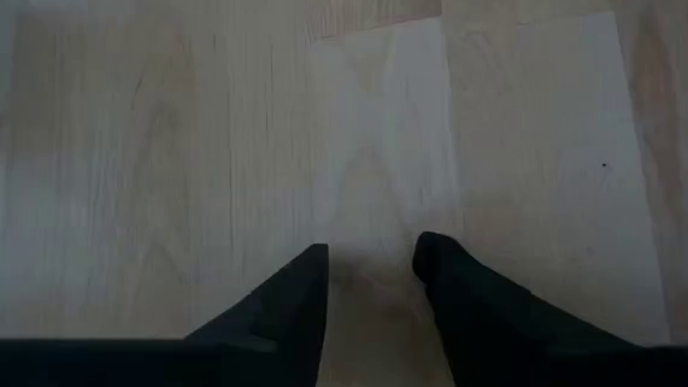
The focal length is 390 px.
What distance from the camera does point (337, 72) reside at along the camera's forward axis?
12.0 cm

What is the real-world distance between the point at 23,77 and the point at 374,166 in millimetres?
152

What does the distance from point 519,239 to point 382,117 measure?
0.050 meters

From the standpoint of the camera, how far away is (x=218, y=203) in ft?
0.410

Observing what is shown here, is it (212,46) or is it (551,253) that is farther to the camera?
(212,46)

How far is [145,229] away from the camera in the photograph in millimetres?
131

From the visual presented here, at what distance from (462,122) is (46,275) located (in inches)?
6.02

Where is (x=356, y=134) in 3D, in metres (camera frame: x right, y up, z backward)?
(0.004, 0.017, -0.116)

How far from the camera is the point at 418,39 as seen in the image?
0.115 metres

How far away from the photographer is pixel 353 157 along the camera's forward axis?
0.115 metres

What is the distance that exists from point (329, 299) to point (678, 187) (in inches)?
3.58

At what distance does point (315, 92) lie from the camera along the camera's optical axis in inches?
4.77

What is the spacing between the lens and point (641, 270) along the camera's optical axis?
0.093 meters

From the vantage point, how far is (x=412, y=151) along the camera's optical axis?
0.364 ft

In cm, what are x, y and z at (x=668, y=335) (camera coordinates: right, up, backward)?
(7.4, -3.2, -9.0)

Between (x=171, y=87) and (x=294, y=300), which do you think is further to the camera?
(x=171, y=87)

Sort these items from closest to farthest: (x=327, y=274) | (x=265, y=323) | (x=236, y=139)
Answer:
(x=265, y=323) < (x=327, y=274) < (x=236, y=139)

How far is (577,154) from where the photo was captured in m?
0.099

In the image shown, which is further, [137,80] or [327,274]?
[137,80]

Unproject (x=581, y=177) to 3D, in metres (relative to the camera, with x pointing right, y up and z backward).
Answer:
(0.059, 0.004, -0.099)

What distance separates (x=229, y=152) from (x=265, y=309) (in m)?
0.071

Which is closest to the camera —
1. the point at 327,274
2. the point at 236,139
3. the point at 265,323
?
the point at 265,323

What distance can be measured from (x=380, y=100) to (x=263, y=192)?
4.5 centimetres
